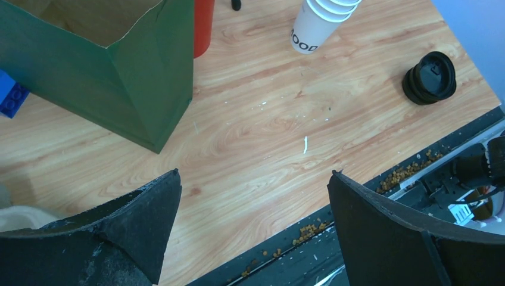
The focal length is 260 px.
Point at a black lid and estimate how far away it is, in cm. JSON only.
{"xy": [428, 83], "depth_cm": 52.6}
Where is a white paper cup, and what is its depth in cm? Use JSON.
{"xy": [316, 22], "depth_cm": 44.0}
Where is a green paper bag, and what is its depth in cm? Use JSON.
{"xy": [97, 53], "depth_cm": 16.0}
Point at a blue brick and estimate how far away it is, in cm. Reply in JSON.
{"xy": [15, 92], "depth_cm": 35.6}
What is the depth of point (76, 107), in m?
0.335
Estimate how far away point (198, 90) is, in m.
0.448
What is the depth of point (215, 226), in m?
0.392
